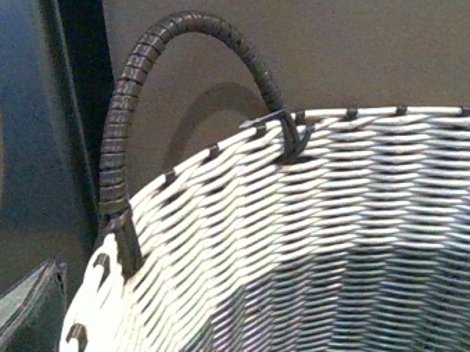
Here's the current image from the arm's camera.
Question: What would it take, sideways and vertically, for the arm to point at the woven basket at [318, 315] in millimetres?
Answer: 58mm to the right, then 262mm down

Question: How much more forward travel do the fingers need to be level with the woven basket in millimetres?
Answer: 232mm

